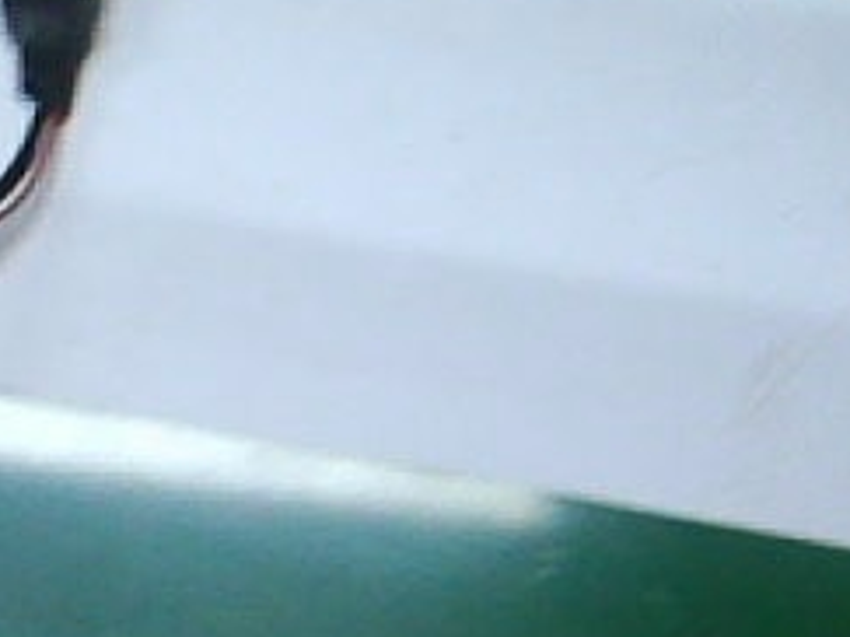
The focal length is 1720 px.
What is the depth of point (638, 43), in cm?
39.2
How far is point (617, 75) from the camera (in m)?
0.39
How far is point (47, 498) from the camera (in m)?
0.30
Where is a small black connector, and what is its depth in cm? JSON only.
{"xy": [50, 1], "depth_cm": 39.0}
